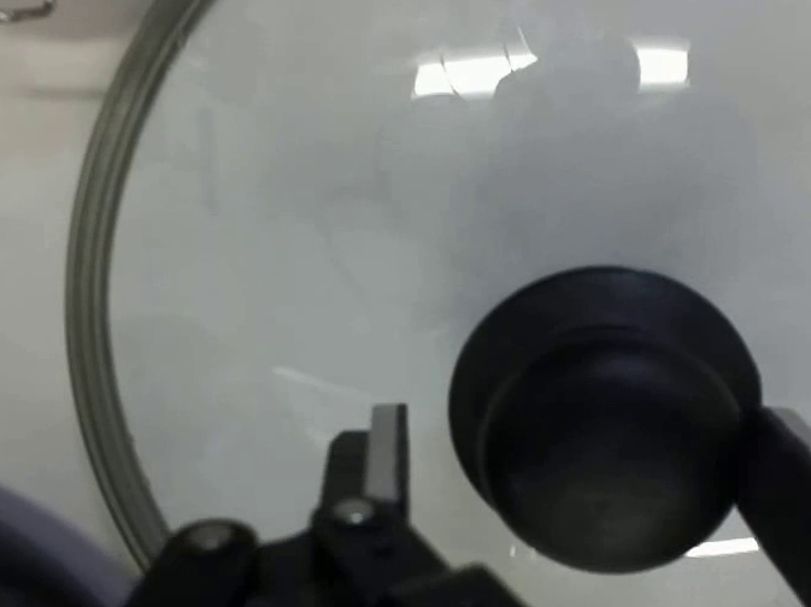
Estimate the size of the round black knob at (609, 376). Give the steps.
Real size ≈ 6.3 cm
Endpoints: (560, 560), (637, 272)
Size in the image = √((637 − 560)² + (560 − 272)²) = 298 px
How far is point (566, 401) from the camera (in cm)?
16.6
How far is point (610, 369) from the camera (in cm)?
16.5
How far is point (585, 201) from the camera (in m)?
0.20
